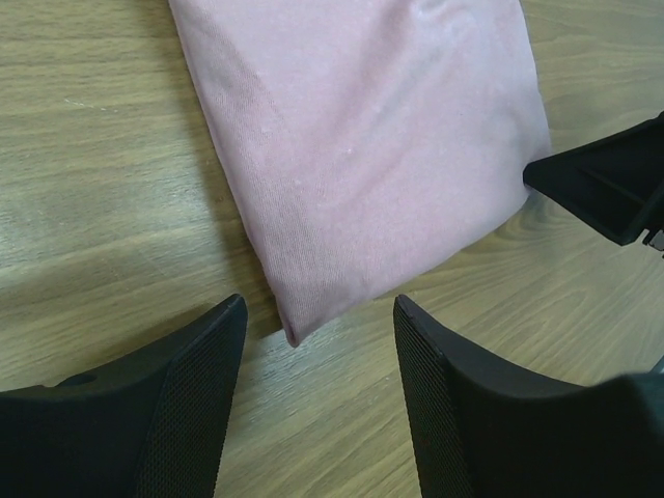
Please report the distance between the lens and the spot at pixel (374, 420). Answer in mm. I'd estimate 197 mm.
Estimate how far from the lens the spot at pixel (509, 106) is. Answer in mm. About 252 mm from the camera.
Find out if the spot at pixel (510, 359) is farther than 190 mm from the camera yes
Which is nearer in depth, the spot at pixel (248, 154) or the spot at pixel (486, 329)? The nearer one is the spot at pixel (248, 154).
Distance of the spot at pixel (242, 35) from the lens, in mm? Roughly 157 mm.
the depth at the spot at pixel (176, 64), in mm? It's roughly 154 mm from the lens.
